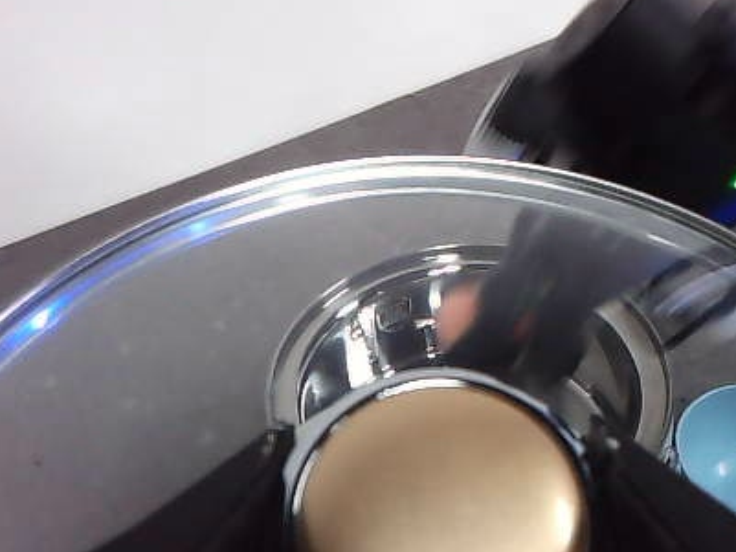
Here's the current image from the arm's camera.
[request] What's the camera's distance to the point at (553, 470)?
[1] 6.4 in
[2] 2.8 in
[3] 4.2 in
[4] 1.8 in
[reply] [3] 4.2 in
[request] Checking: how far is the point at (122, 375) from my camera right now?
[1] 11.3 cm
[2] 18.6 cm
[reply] [2] 18.6 cm
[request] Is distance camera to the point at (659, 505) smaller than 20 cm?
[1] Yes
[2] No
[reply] [1] Yes
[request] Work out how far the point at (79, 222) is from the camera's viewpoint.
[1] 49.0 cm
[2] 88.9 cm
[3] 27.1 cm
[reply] [2] 88.9 cm
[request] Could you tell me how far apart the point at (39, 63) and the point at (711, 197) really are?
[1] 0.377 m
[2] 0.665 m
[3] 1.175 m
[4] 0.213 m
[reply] [2] 0.665 m
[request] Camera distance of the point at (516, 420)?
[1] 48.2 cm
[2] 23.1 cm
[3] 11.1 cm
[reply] [3] 11.1 cm
